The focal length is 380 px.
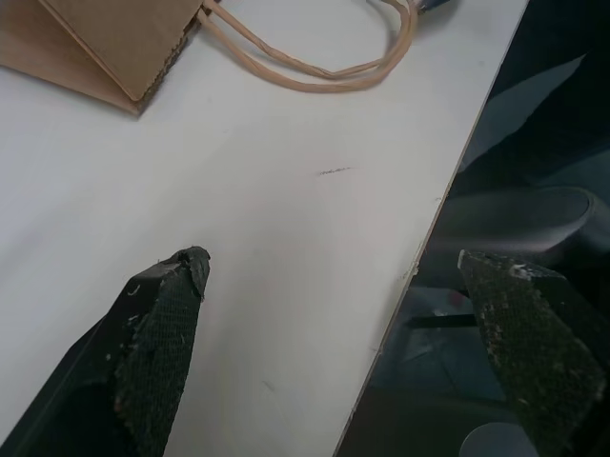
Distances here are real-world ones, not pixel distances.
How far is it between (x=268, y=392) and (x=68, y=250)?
75mm

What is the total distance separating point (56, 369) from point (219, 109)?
0.381 feet

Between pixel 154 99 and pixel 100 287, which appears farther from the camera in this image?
pixel 154 99

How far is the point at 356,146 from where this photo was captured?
0.160m

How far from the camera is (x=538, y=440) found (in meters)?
0.070

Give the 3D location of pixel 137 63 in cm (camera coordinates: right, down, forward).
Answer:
(-6.1, -6.1, 13.5)

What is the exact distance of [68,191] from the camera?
122 mm

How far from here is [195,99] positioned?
0.496 feet

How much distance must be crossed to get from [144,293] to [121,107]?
9.5cm

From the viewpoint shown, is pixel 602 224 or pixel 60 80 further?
pixel 602 224

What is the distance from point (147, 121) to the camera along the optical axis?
0.141 metres

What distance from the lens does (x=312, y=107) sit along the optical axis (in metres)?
0.163

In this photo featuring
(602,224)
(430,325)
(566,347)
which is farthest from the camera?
(430,325)

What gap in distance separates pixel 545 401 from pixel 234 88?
14.8cm

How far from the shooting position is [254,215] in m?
0.135

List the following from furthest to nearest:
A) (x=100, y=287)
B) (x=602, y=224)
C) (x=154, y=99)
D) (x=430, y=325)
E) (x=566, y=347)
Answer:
1. (x=430, y=325)
2. (x=602, y=224)
3. (x=154, y=99)
4. (x=100, y=287)
5. (x=566, y=347)

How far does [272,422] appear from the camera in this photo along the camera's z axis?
0.108 meters

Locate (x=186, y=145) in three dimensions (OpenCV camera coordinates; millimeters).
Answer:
(-44, -32, 140)

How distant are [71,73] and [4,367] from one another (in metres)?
0.099

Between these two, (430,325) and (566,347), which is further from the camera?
(430,325)

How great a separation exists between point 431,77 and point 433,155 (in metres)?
0.050

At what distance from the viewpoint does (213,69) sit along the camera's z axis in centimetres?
15.9

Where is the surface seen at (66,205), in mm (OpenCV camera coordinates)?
(-77, -8, 120)
